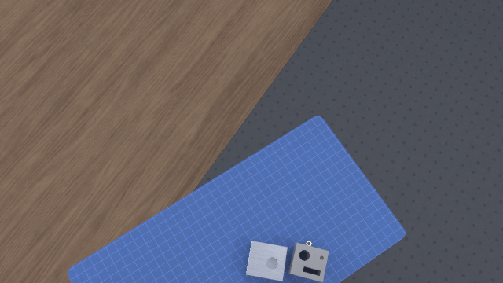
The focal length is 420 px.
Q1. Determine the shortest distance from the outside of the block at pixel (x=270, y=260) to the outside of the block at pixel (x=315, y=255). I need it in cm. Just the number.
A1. 1.0

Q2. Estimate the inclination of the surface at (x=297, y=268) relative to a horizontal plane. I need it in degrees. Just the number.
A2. 0

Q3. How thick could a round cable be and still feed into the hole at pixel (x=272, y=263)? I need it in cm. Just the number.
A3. 2.1

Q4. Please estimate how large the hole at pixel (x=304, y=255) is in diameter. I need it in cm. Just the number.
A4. 1.9

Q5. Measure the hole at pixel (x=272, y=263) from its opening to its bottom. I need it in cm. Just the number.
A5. 1.2

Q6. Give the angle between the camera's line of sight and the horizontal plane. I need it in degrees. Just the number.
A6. 73

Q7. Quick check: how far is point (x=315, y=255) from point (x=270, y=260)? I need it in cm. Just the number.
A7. 8.5

